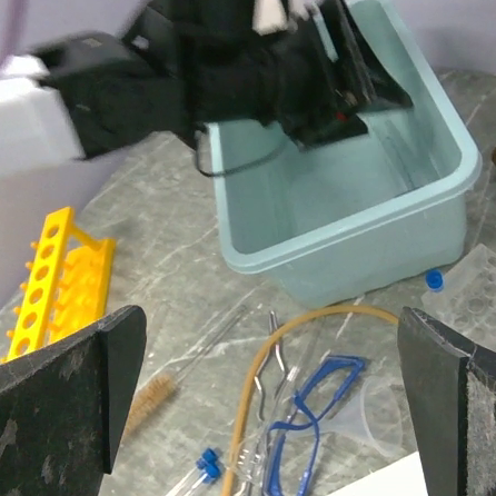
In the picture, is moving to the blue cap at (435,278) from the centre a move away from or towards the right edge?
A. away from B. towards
B.
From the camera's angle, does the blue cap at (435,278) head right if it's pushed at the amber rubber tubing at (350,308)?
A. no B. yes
A.
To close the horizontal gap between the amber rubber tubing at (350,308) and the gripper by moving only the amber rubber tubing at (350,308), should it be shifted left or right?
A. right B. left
B.
